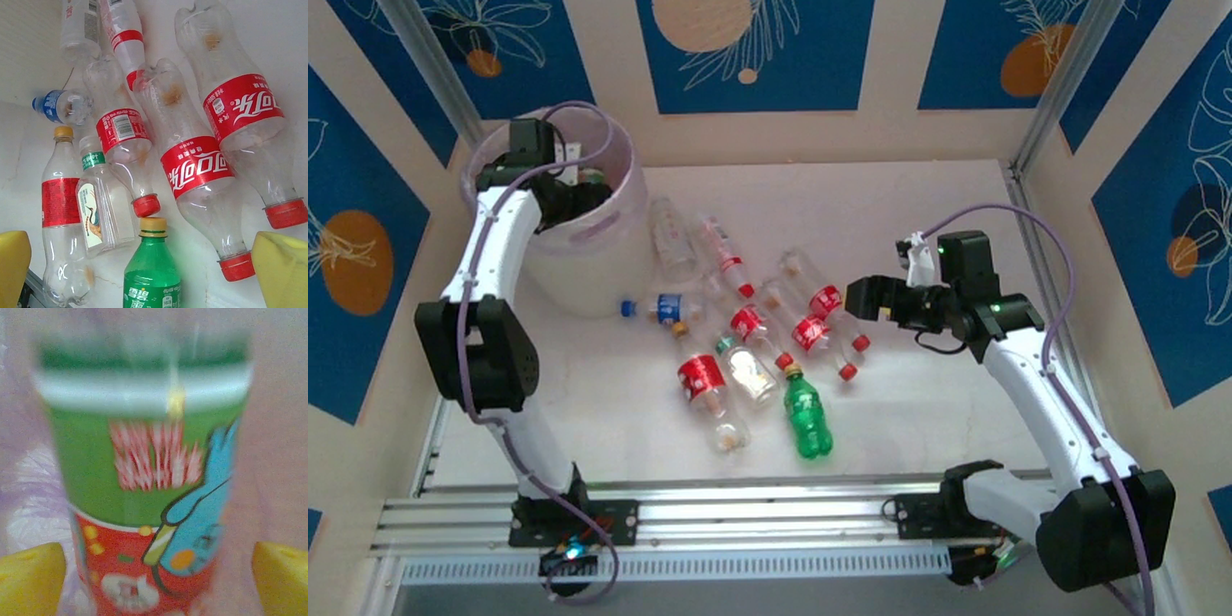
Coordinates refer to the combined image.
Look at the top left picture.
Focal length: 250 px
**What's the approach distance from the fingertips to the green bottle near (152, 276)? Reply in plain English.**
Measured along the approach axis, the fingertips are short of the green bottle near (152, 276) by 100 millimeters.

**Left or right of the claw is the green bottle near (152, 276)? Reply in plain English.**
With the gripper as reference, the green bottle near (152, 276) sits to the right.

